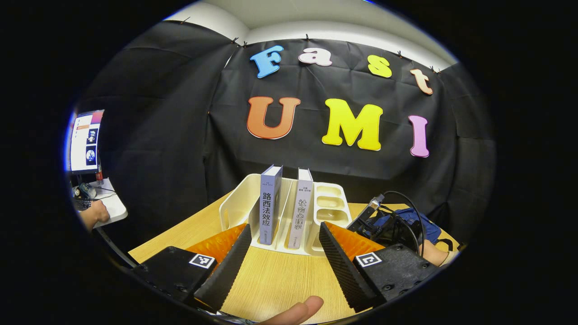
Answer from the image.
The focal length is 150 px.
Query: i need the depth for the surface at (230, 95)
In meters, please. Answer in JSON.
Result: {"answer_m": 0.782}
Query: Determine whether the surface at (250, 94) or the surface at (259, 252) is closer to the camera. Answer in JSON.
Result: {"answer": "surface at (259, 252)"}
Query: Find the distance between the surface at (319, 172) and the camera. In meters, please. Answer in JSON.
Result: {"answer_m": 0.775}
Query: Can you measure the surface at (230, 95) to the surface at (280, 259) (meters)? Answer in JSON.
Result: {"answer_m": 0.993}
